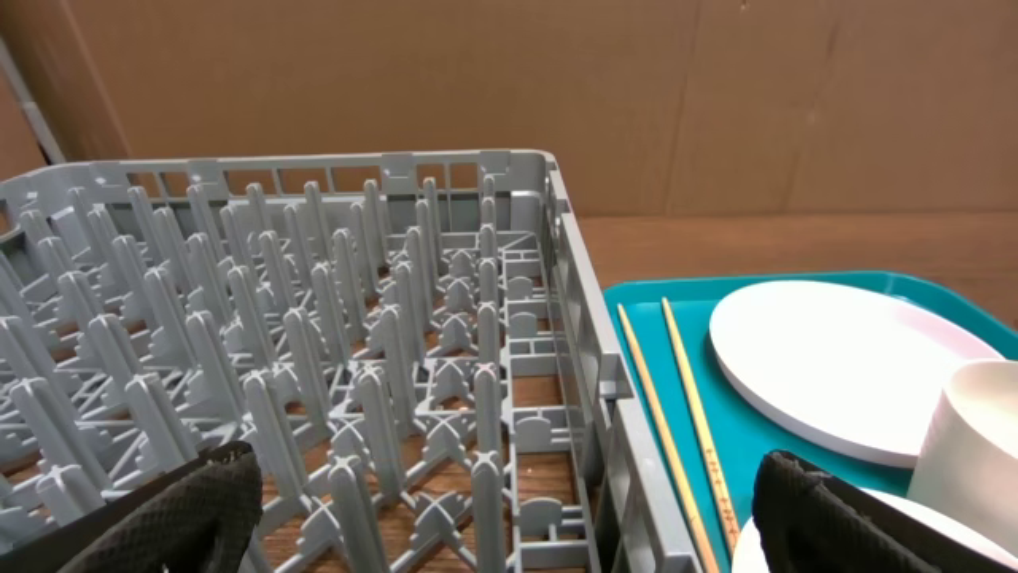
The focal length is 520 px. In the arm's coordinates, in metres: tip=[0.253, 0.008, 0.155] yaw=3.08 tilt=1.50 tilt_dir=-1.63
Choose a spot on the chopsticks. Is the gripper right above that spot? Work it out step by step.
Chopsticks: at (697, 417)
Spot straight below the gripper: below the picture
Error right in the picture ≈ 0.115 m
Error up in the picture ≈ 0.172 m
Picture right, in the arm's axes = (cos(yaw), sin(yaw)) = (cos(3.08), sin(3.08)) = (-0.998, 0.062)
Picture up, in the arm's axes = (-sin(yaw), cos(yaw)) = (-0.062, -0.998)
Move = error right · picture right + error up · picture up = 0.115 · (-0.998, 0.062) + 0.172 · (-0.062, -0.998) = (-0.125, -0.165) m
New position = tip + move = (0.253, 0.008) + (-0.125, -0.165) = (0.128, -0.157) m
Distance to move = √((-0.125)² + (-0.165)²) = 0.207 m
Lined up (within 0.02 m)? 0.207 ≥ 0.02, so no
